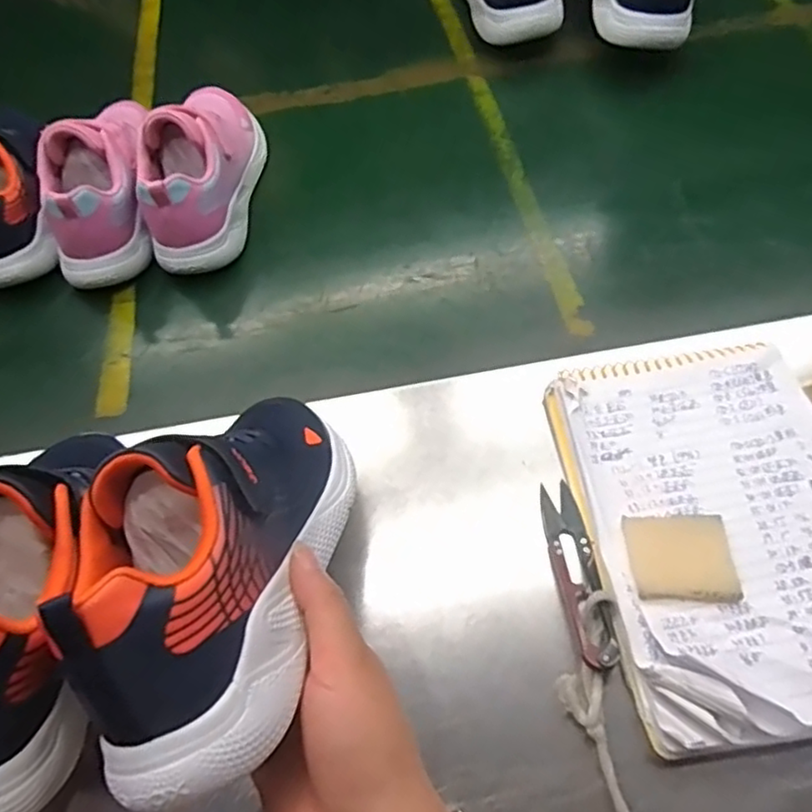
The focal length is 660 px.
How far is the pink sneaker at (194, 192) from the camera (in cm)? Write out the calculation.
Edge pixels: (205, 86), (204, 272)
Real size across the line of sight ≈ 16.1 cm
Size in pixels = √((205 - 204)² + (272 - 86)²) = 186 px
Distance = focal length × real size / size in pixels = 660 × 16.1 / 186 = 57.1 cm
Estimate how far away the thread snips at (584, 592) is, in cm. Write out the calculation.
Edge pixels: (543, 485), (605, 672)
Real size across the line of sight ≈ 10.9 cm
Size in pixels = √((605 - 543)² + (672 - 485)²) = 197 px
Distance = focal length × real size / size in pixels = 660 × 10.9 / 197 = 36.5 cm
